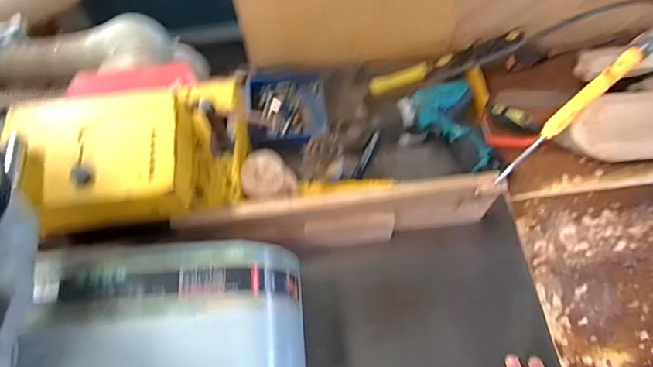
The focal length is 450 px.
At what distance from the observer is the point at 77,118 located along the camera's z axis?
0.60 metres

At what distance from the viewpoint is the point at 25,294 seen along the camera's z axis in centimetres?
48.4

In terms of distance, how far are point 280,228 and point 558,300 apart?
0.44 metres

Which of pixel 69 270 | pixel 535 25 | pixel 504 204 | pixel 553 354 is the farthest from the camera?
pixel 535 25

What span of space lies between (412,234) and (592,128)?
379 millimetres

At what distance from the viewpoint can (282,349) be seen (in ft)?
1.93

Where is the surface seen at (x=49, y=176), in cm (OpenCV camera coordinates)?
(-33.8, -0.9, 55.3)

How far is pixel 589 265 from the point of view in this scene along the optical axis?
0.73 m

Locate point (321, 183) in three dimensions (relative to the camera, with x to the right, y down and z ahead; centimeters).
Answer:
(-0.8, 0.1, 72.8)

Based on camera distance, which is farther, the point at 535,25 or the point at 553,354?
the point at 535,25

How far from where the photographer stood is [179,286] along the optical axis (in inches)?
22.06

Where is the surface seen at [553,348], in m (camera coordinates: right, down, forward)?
(0.336, 0.244, 0.672)

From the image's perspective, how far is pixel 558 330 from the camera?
684mm

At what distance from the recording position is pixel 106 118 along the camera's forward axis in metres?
0.61

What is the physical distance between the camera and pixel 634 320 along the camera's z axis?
27.32 inches

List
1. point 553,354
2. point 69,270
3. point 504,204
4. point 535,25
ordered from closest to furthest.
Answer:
point 69,270 < point 553,354 < point 504,204 < point 535,25

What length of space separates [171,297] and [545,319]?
545 mm

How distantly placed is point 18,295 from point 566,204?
2.609 ft

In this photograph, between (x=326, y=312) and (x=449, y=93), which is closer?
(x=326, y=312)

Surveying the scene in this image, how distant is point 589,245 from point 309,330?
474 millimetres

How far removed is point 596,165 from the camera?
81.0cm

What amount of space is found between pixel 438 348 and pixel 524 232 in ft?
0.81

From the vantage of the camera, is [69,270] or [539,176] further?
[539,176]
